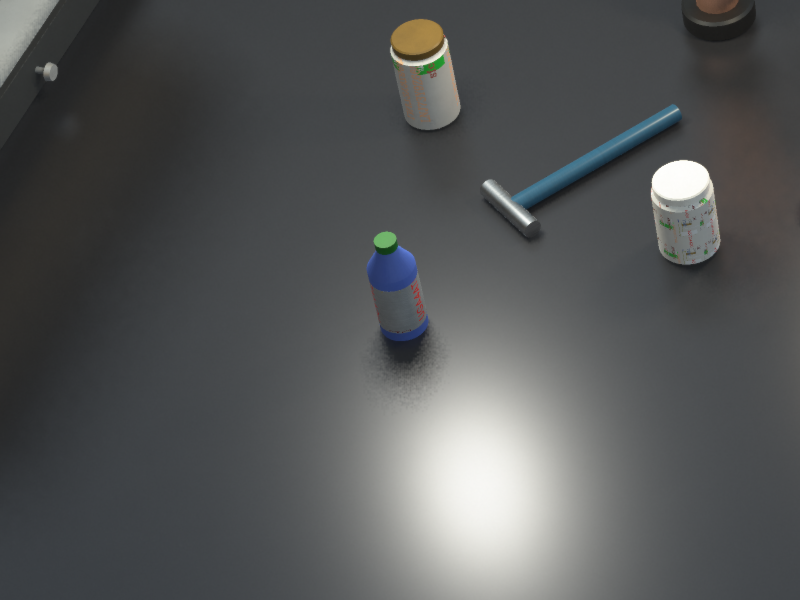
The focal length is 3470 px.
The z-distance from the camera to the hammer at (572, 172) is 475 cm.
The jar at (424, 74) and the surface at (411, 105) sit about 7 cm from each other.
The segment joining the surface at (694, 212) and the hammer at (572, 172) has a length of 26 cm.
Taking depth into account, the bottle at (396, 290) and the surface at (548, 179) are 33 cm apart.
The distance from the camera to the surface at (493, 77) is 495 cm.
